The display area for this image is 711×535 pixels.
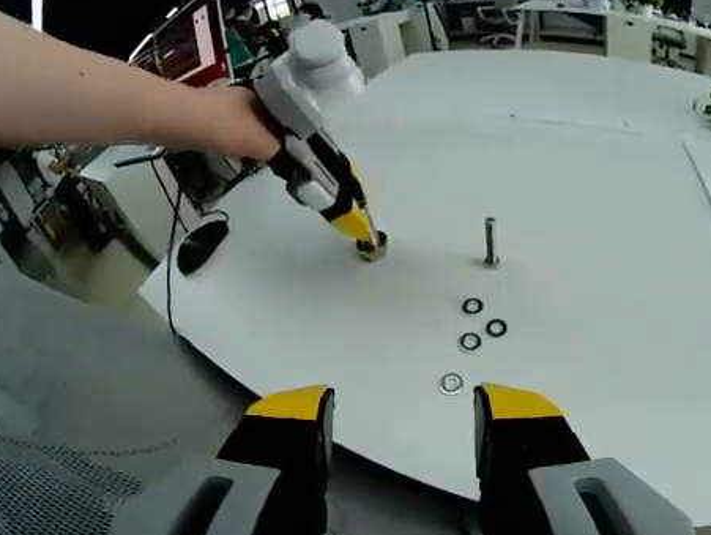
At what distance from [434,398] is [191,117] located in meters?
0.286

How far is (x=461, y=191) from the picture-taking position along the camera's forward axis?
0.416 m

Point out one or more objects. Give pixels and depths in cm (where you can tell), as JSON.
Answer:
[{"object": "grey mesh chair", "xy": [70, 464]}, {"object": "stud", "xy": [491, 240], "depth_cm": 29.6}, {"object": "washers", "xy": [472, 306], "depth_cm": 29.6}]

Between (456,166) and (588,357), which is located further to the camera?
(456,166)

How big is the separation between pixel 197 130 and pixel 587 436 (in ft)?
1.212

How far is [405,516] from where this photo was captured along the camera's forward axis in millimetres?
191

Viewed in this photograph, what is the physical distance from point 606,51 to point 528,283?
9.682 ft

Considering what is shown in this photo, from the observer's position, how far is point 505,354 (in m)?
0.254

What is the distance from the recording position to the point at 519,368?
240 mm

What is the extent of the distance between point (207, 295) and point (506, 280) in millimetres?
380

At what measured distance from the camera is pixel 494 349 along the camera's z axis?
26.0 cm

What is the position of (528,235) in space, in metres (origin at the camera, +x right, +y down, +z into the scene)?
(0.188, -0.032, 0.328)

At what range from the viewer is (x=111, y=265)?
2.293 meters

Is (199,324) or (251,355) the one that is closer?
(251,355)

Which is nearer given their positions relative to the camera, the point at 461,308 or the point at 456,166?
the point at 461,308

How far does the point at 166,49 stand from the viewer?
26.78 inches

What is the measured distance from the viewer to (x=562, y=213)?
1.087 feet

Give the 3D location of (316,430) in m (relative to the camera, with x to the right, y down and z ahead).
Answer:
(-0.012, 0.044, 0.083)
